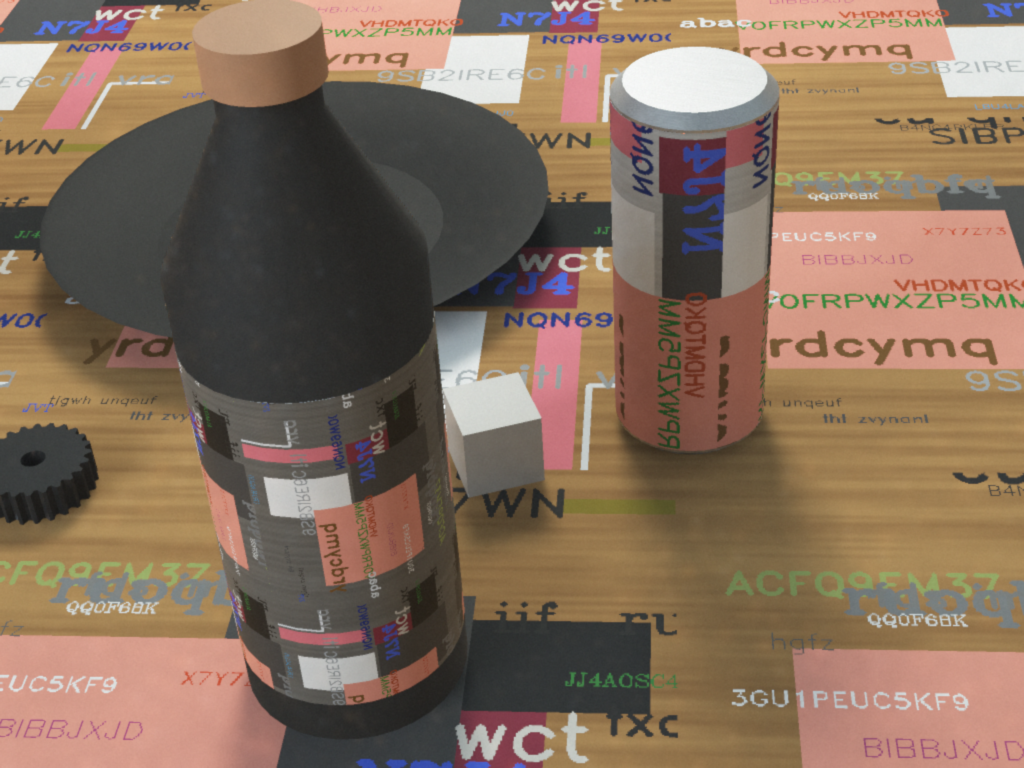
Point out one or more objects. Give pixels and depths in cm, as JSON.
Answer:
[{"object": "gear", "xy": [44, 472], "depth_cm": 55.6}, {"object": "cube", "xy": [494, 434], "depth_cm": 54.0}]

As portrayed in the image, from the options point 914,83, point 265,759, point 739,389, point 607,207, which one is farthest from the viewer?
point 914,83

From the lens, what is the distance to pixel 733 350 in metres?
0.54

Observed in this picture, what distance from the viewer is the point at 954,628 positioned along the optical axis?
49.2 cm

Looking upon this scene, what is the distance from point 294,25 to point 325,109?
0.02 meters

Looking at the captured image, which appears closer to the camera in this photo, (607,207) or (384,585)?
(384,585)

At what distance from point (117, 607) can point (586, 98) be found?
1.236ft

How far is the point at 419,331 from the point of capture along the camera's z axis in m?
0.41

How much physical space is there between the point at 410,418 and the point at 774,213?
319 millimetres

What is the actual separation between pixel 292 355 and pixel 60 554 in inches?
7.67

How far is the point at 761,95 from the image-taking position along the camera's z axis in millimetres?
492

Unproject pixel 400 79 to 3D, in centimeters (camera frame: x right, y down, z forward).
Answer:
(-5.6, -15.4, 81.2)

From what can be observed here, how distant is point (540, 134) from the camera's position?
2.486 feet

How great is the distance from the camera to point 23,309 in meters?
0.66

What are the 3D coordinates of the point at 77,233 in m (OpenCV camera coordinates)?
(-0.183, -0.063, 0.677)

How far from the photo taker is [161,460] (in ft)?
1.90

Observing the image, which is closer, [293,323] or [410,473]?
[293,323]

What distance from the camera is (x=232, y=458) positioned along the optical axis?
0.41 metres
